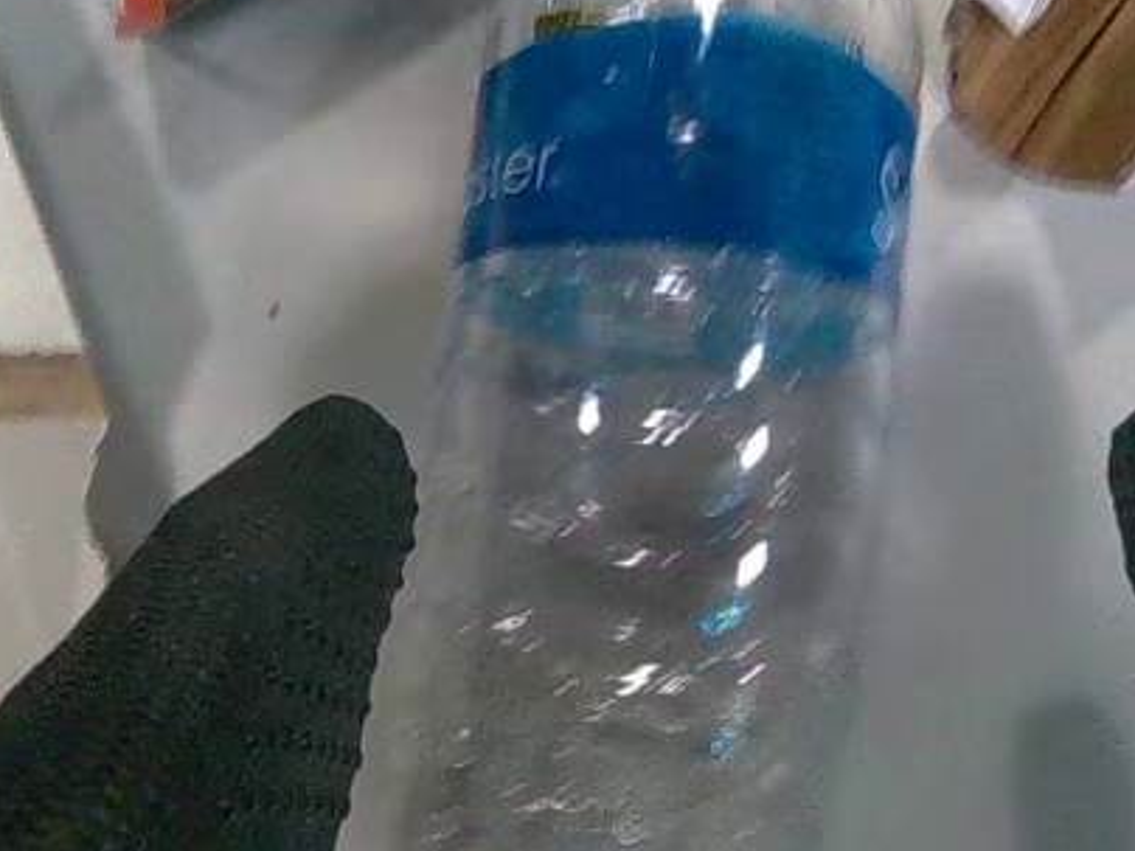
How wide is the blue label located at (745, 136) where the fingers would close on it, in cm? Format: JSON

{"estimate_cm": 2.4}

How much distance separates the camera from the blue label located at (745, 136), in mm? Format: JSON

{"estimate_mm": 118}

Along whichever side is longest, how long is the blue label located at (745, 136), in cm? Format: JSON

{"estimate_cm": 5.0}

